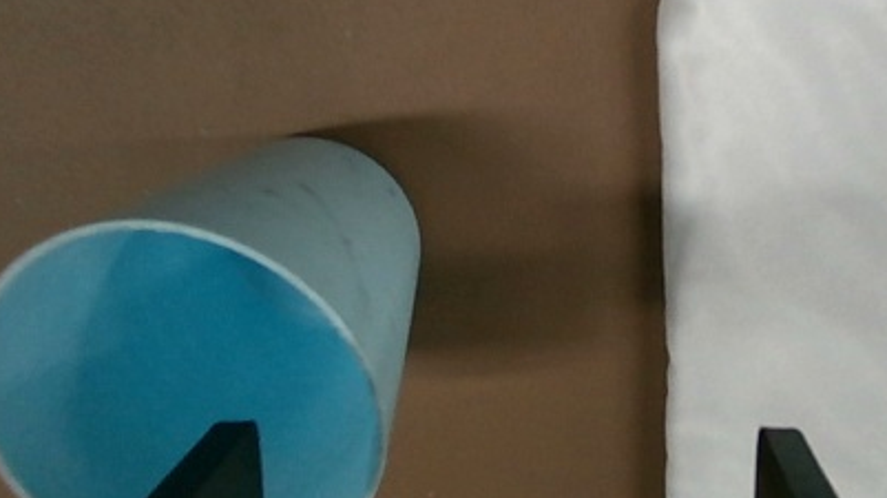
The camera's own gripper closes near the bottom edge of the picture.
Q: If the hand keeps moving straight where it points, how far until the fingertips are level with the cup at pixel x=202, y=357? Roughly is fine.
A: 0.04 m in the pointing direction.
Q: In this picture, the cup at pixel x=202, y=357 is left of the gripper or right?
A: I'd say left.
